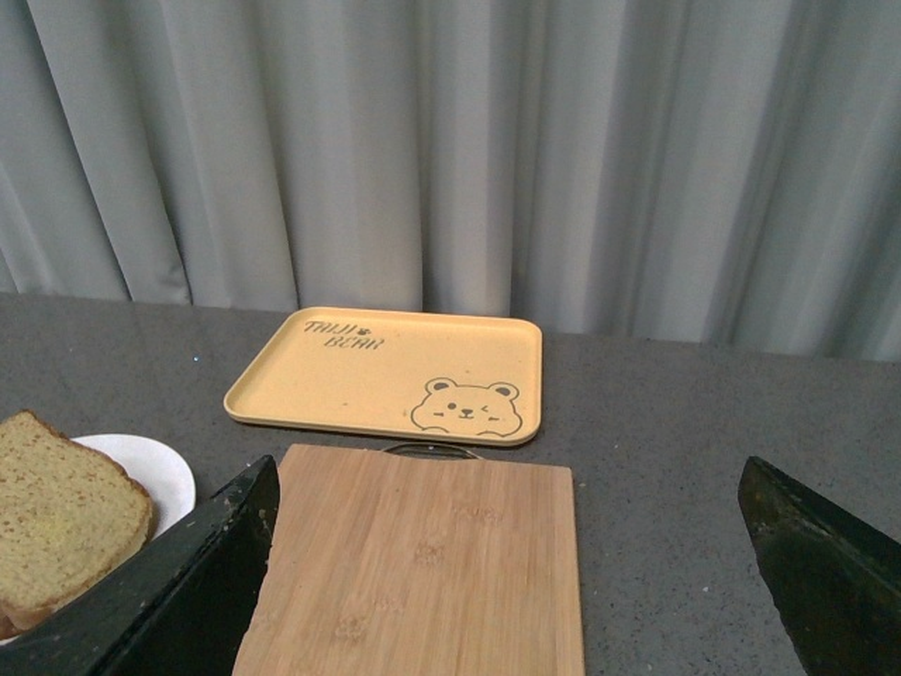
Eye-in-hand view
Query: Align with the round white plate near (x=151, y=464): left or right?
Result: left
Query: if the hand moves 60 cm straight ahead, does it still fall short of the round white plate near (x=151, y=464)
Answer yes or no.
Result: No.
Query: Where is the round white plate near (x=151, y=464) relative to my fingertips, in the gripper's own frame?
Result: Left 25.0 cm, down 23.7 cm, forward 26.3 cm.
